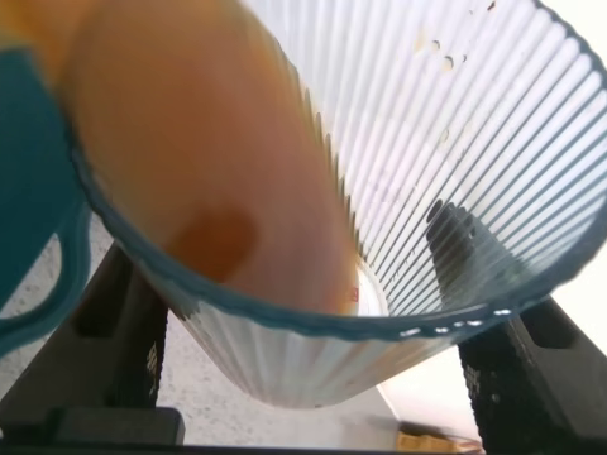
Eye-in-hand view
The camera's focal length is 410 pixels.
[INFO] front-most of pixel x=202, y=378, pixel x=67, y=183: pixel x=67, y=183
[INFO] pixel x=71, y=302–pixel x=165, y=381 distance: 18.0 cm
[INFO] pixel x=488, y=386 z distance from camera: 9.0 cm
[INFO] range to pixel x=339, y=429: 66.9 cm
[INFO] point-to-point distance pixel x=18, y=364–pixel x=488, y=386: 21.7 cm
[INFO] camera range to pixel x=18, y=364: 19.7 cm
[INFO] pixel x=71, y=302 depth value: 14.0 cm
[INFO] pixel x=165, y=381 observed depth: 29.6 cm
